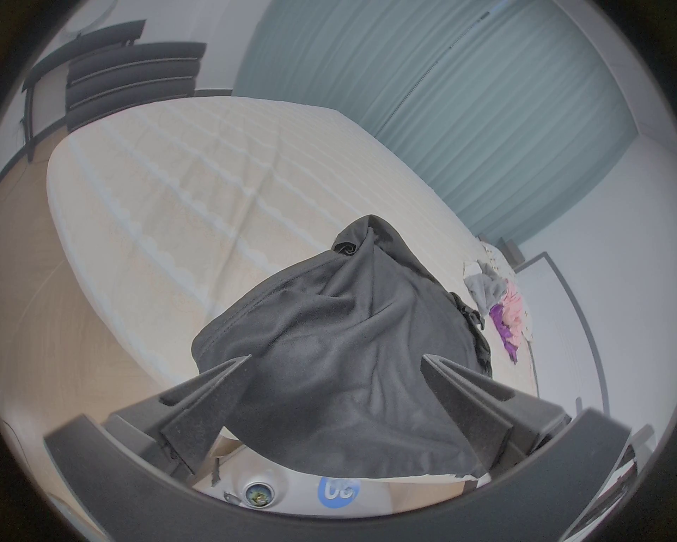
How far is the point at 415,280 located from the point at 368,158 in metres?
0.56

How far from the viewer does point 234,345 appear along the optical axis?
0.441 feet

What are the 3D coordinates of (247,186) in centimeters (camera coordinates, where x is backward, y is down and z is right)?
(-24.5, -12.8, -13.5)

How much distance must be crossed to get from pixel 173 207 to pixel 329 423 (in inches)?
11.36

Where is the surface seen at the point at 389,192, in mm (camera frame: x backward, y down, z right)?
(-544, -250, 166)

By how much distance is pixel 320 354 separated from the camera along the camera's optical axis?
0.17 m

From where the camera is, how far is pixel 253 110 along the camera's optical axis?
40.3cm

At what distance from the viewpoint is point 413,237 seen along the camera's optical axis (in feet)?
1.51

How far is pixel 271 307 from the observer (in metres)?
0.17

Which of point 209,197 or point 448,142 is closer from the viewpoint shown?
point 209,197

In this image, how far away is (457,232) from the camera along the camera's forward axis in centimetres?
87.8

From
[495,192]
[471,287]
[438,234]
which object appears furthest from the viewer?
[495,192]

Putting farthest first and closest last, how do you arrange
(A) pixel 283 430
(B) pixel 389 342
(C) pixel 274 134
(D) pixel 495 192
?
(D) pixel 495 192 → (C) pixel 274 134 → (B) pixel 389 342 → (A) pixel 283 430

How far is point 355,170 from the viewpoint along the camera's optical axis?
494mm

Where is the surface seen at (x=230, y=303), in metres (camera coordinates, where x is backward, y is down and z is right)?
(-0.160, 0.031, -0.102)

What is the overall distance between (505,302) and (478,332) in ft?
1.06

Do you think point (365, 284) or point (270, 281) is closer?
point (270, 281)

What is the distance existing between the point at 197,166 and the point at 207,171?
2.0 cm

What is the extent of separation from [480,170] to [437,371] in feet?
5.79

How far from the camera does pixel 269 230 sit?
8.97 inches

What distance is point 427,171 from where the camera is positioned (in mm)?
1320

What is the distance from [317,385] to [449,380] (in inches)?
5.02

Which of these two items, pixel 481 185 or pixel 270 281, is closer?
pixel 270 281
